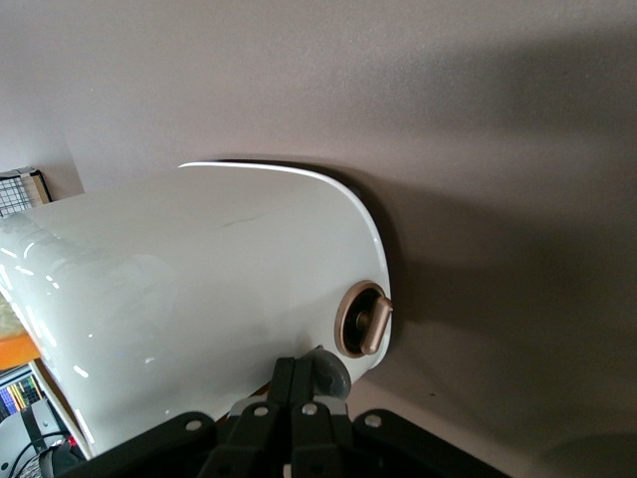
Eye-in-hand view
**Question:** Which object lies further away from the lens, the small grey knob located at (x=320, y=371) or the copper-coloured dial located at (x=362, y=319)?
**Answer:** copper-coloured dial

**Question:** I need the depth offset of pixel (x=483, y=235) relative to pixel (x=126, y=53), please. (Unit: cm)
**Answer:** -17.2

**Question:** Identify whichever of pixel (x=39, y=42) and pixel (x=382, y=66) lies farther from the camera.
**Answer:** pixel (x=39, y=42)

